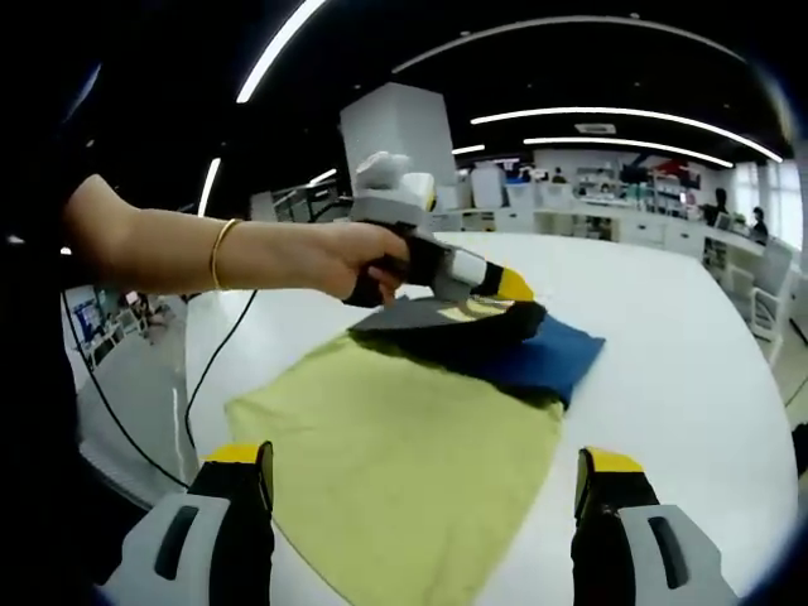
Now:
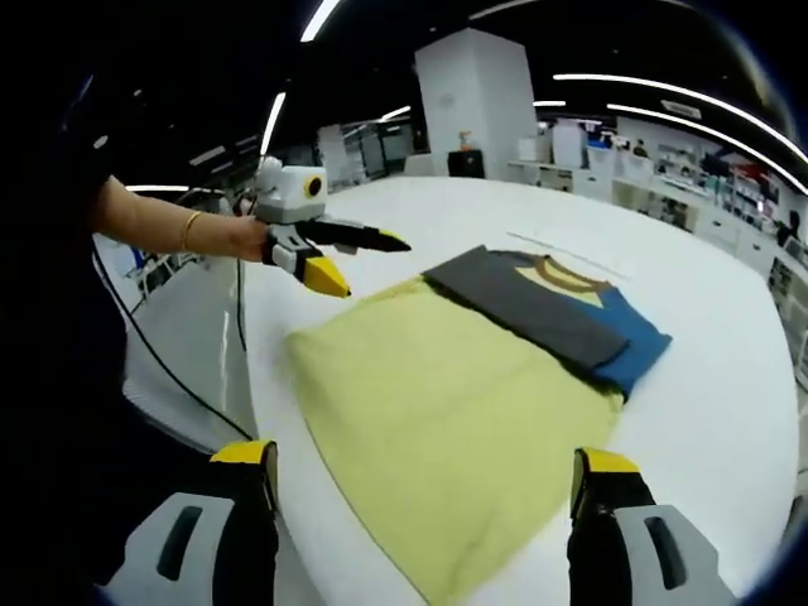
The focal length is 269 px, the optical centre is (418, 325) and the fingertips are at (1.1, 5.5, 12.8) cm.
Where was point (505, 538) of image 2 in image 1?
[467, 570]
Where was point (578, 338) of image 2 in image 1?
[509, 360]
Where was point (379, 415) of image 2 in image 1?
[319, 466]
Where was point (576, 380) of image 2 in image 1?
[512, 400]
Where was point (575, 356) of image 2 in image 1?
[508, 377]
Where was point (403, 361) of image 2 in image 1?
[336, 413]
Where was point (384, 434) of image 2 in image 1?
[327, 484]
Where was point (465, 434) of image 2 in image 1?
[406, 472]
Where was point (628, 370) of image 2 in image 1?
[564, 379]
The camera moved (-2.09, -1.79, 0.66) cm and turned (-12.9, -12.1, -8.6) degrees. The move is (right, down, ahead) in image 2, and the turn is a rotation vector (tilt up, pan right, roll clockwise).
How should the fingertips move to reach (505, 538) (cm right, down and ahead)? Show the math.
In image 1: (467, 570)
Lens distortion: too large to triangulate
Depth ~ 13.5 cm
Right of the camera ~ 6.0 cm
Down from the camera ~ 14.7 cm
From the fingertips = (right, down, depth) - fingertips = (6.0, 14.7, 13.5) - (1.1, 5.5, 12.8) = (4.9, 9.2, 0.7) cm
Between the fingers? no
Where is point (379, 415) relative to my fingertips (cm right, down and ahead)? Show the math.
In image 1: (319, 466)
Lens distortion: too large to triangulate
Depth ~ 24.2 cm
Right of the camera ~ -3.7 cm
Down from the camera ~ 8.6 cm
From the fingertips = (right, down, depth) - fingertips = (-3.7, 8.6, 24.2) - (1.1, 5.5, 12.8) = (-4.8, 3.1, 11.4) cm
Between the fingers? no
